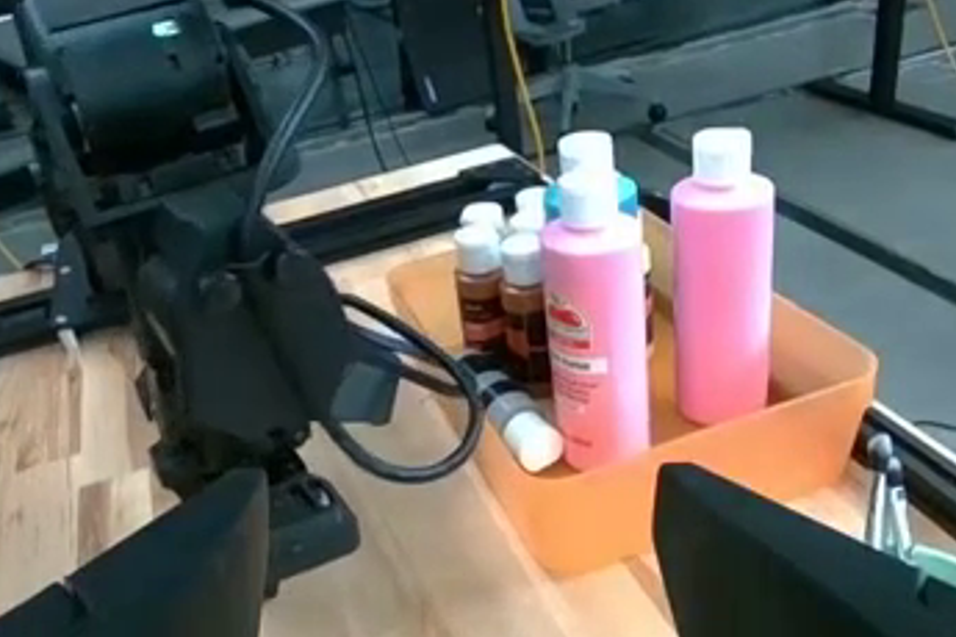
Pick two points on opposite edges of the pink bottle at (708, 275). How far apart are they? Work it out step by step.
Physical size ≈ 4.8 cm
Edge pixels: (674, 275), (771, 275)
Size in pixels = 771 − 674 = 97 px
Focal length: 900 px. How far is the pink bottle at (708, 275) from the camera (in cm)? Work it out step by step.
Distance = focal length × physical size / size in pixels = 900 × 4.8 / 97 = 44.5 cm
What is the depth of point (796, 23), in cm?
404.9
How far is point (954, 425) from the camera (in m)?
1.703
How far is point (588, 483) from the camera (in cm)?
39.6
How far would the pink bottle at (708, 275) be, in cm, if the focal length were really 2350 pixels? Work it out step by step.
Distance = focal length × physical size / size in pixels = 2350 × 4.8 / 97 = 116.3 cm
